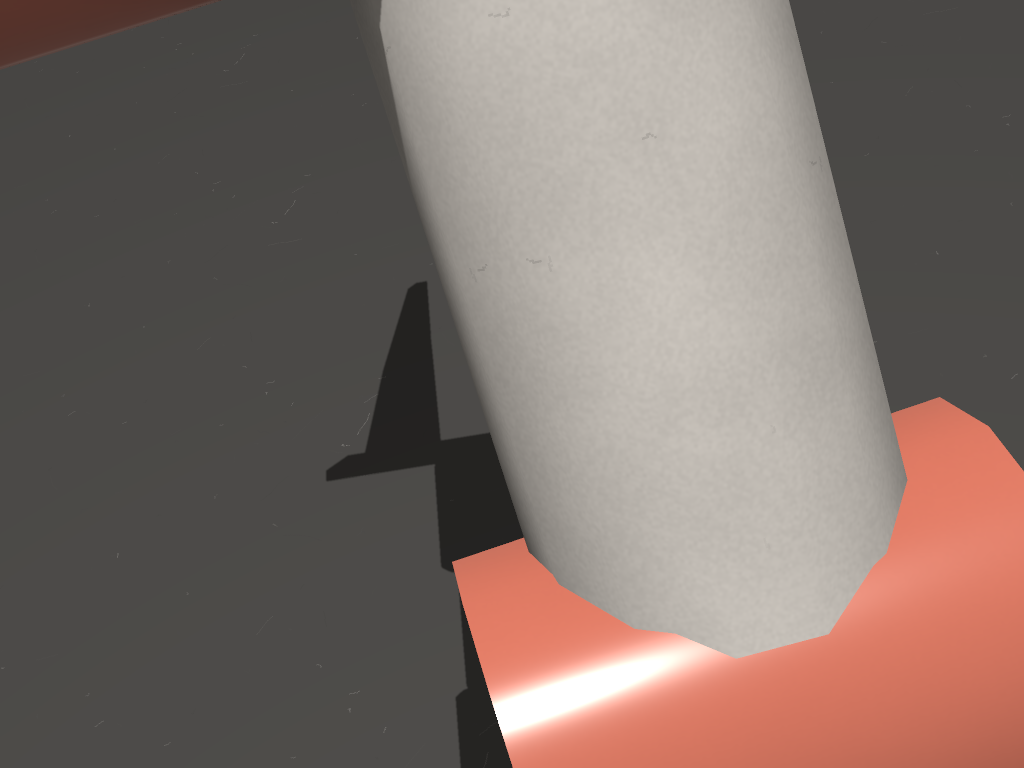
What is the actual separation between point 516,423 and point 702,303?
30 mm

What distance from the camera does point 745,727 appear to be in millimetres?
170

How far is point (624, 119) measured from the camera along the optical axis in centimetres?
15.7

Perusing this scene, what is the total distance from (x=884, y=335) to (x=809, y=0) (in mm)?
273

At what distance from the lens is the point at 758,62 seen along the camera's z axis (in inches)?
6.36

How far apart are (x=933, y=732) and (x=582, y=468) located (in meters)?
0.054

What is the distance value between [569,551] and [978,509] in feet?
0.173

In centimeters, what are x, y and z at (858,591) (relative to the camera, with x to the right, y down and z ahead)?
(4.3, 2.6, 17.5)

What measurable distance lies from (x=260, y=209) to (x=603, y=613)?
1.825 ft

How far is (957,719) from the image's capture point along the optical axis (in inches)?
6.72

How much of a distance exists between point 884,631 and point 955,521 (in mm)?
18

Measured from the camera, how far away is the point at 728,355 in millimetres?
164

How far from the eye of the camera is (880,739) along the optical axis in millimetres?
170

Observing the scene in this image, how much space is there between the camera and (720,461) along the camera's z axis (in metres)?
0.167

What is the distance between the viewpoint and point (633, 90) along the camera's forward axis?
156 mm

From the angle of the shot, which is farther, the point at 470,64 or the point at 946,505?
the point at 946,505

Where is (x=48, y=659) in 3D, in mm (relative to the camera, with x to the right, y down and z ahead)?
(-169, 101, 511)

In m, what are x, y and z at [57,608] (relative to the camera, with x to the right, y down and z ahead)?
(-0.172, 0.085, 0.529)

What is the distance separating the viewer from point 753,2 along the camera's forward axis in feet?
0.530
